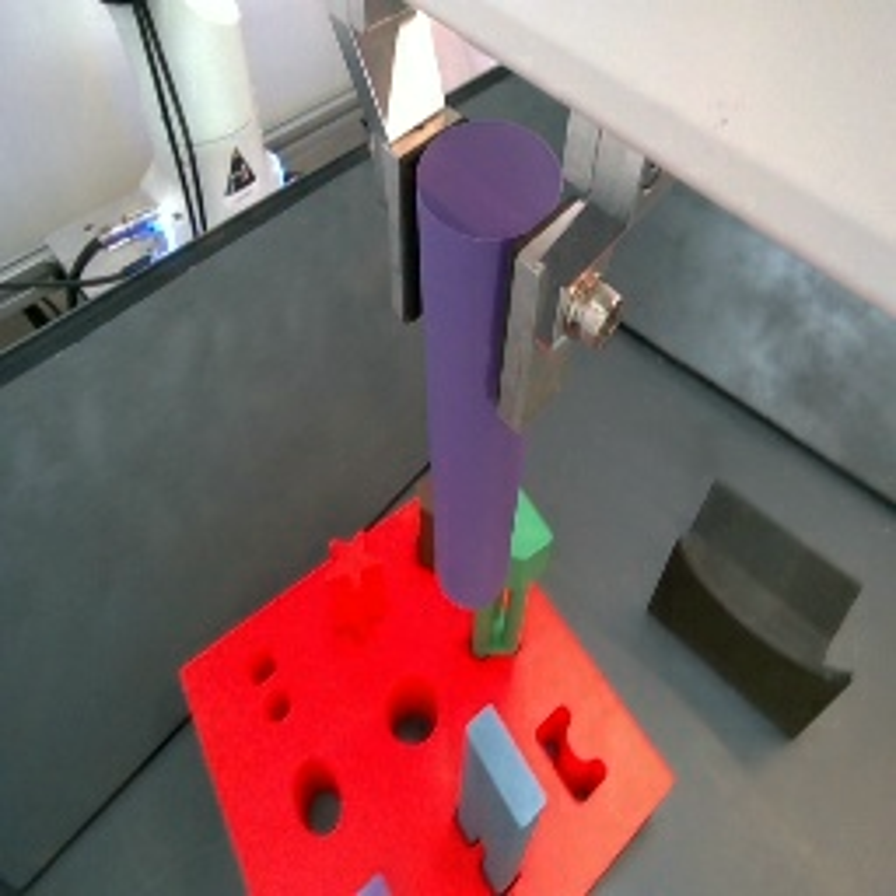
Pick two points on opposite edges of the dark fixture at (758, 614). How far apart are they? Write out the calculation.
Physical size ≈ 11.0 cm
Edge pixels: (718, 670), (806, 548)
Apparent size = √((806 - 718)² + (670 - 548)²) = 150 px
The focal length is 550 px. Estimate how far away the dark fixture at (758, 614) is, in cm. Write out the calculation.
Distance = focal length · physical size / apparent size = 550 · 11.0 / 150 = 40.3 cm
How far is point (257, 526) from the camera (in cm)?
42.8
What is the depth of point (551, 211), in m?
0.12
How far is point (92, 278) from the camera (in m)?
0.57
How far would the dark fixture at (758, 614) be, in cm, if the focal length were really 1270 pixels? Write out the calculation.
Distance = focal length · physical size / apparent size = 1270 · 11.0 / 150 = 93.1 cm
